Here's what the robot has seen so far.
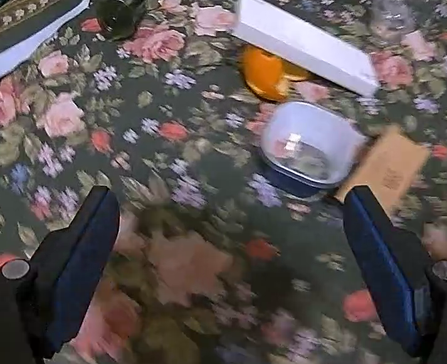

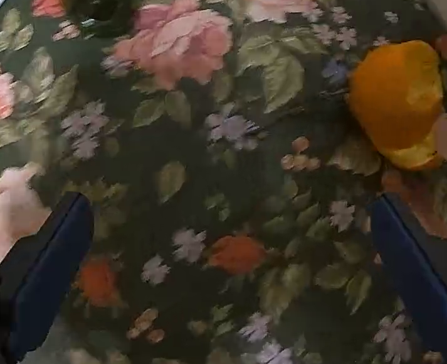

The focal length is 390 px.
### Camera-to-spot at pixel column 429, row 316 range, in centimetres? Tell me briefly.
Close to 7.6 cm.

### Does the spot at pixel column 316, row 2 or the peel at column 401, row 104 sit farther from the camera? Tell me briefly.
The spot at pixel column 316, row 2 is farther.

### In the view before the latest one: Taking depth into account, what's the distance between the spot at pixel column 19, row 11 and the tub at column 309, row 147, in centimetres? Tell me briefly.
I get 33.6 cm.

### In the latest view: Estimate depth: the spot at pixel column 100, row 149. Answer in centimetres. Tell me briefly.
Somewhere near 16.6 cm.

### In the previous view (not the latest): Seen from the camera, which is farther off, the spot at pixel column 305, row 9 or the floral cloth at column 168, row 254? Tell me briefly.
It would be the spot at pixel column 305, row 9.

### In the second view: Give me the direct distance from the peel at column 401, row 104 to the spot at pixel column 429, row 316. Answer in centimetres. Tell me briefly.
They're about 10.8 cm apart.

